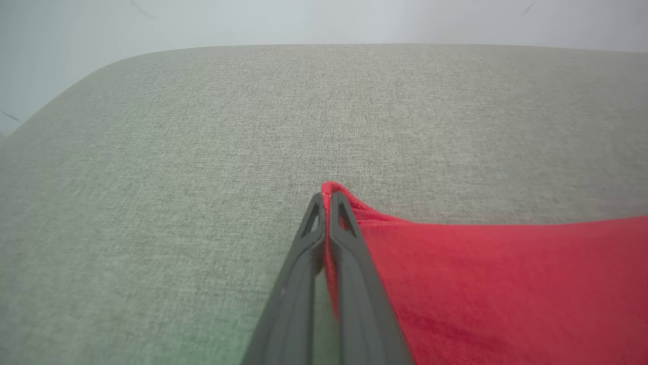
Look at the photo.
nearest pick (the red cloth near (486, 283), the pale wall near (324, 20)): red cloth
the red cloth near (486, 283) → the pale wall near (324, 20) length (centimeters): 41.3
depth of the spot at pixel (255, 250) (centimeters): 10.6
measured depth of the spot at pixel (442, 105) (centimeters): 16.2
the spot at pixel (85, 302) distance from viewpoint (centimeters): 9.7
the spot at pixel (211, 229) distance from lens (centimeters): 11.3
